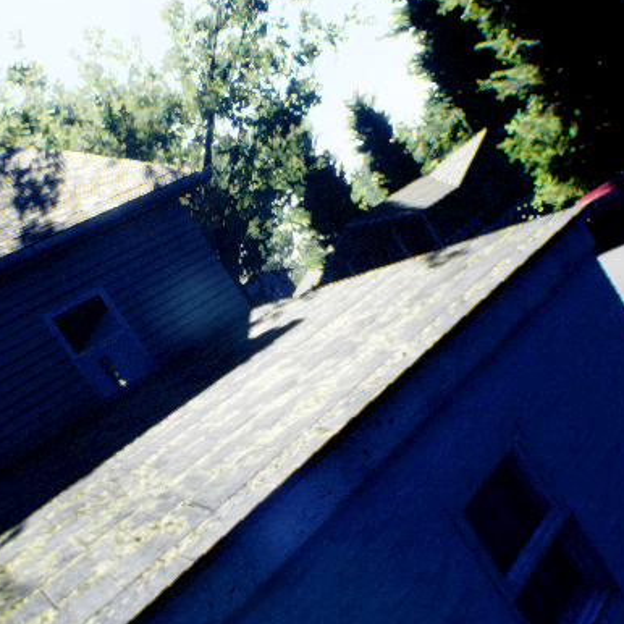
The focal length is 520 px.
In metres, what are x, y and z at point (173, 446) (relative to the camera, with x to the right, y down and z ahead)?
(-1.09, 1.07, 3.87)

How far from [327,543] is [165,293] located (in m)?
6.22

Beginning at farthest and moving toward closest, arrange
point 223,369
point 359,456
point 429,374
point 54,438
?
point 54,438 > point 223,369 > point 429,374 > point 359,456

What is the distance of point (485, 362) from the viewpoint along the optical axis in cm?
401

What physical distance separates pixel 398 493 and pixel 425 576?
515 millimetres

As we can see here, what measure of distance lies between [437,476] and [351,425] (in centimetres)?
80

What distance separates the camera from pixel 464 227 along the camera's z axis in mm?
37712

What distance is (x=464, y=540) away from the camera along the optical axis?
333 centimetres

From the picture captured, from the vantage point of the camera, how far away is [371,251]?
45.9m

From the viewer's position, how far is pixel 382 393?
125 inches

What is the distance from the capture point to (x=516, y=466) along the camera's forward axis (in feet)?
13.8

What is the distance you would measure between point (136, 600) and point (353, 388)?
185cm

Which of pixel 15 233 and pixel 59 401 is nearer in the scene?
pixel 59 401

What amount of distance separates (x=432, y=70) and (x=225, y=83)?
34213 mm

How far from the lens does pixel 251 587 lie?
2379 mm

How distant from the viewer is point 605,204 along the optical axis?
736 inches

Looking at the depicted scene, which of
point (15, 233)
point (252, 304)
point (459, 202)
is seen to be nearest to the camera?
point (15, 233)

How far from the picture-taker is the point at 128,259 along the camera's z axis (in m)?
8.09

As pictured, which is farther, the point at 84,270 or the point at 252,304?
the point at 252,304

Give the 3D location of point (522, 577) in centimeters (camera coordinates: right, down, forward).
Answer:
(140, 180, 349)

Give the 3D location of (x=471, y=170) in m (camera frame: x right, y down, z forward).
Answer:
(10.65, -9.42, 40.06)

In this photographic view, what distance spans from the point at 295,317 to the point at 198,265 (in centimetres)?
292

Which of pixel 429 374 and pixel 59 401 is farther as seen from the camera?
pixel 59 401
